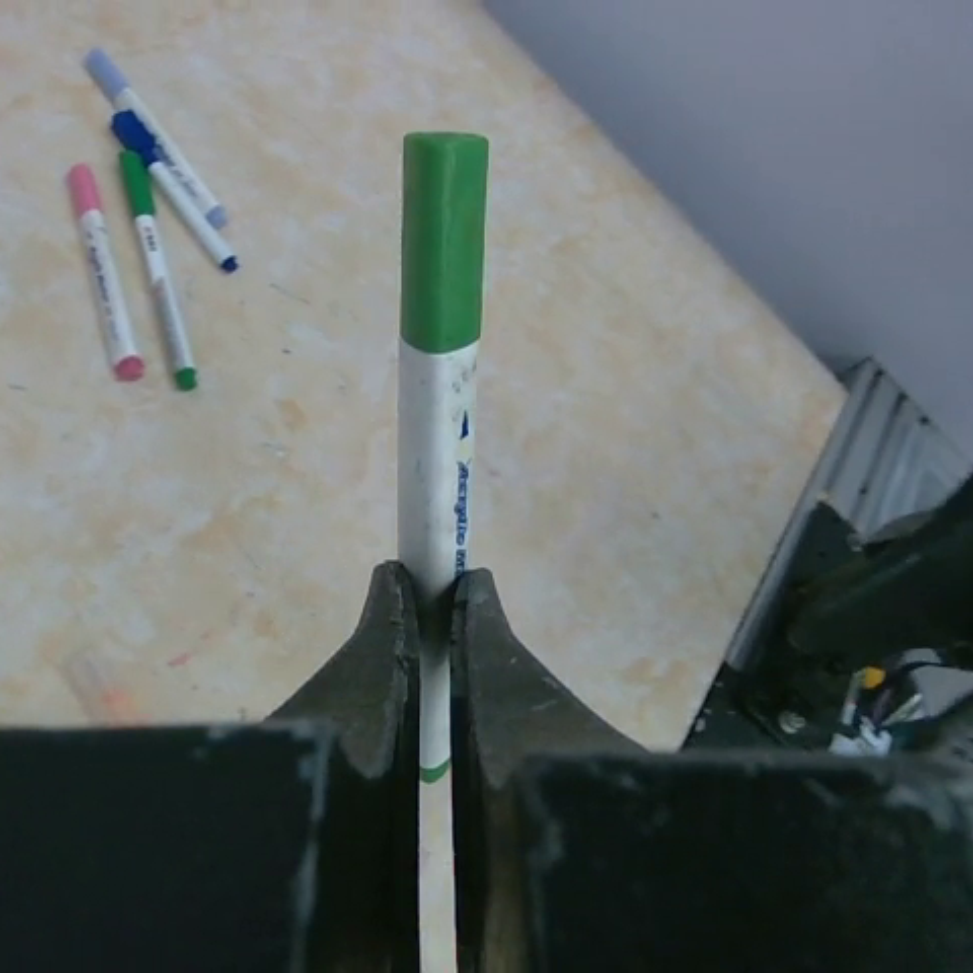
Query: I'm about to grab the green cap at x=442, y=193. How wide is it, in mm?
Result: 12
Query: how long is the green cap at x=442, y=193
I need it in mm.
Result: 29
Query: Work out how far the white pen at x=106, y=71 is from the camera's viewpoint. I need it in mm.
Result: 437
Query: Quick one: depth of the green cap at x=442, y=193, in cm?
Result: 10.8
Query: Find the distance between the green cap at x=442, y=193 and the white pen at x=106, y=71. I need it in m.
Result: 0.424
